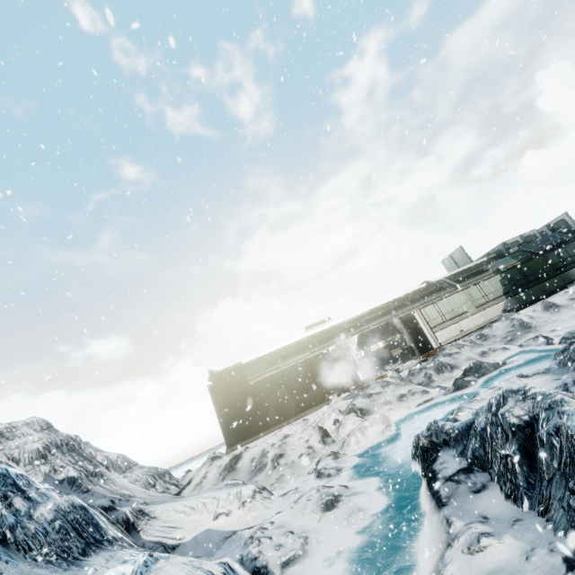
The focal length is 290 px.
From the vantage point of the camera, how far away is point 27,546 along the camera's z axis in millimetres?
5516

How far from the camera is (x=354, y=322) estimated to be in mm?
19891

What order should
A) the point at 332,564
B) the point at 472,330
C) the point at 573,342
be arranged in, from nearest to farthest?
the point at 332,564
the point at 573,342
the point at 472,330

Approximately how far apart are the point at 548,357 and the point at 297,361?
11.7m

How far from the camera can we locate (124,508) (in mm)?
7840

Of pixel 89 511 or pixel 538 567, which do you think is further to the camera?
pixel 89 511

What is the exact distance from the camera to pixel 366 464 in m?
8.29

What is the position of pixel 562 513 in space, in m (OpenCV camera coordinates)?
(2.97, 2.44, 3.10)

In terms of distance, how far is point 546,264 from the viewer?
20938 millimetres

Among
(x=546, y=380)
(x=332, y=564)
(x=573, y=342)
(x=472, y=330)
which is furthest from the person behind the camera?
(x=472, y=330)

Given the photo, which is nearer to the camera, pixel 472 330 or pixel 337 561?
pixel 337 561

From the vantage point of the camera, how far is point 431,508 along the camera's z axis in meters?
4.74

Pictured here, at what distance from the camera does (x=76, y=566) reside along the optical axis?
532 cm

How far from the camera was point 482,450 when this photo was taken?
4996mm

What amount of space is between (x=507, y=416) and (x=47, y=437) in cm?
1412

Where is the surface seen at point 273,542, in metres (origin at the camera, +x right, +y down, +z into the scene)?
(-0.27, 4.88, 5.50)

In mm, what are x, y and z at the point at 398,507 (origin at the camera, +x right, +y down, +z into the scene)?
(2184, 4325, 5660)

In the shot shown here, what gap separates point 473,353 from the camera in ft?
45.9

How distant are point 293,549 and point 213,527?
133 inches

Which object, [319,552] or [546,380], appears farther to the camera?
[546,380]

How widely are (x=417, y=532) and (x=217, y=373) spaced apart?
17066 mm

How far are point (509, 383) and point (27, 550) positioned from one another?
12471mm

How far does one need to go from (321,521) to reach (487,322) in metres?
18.5
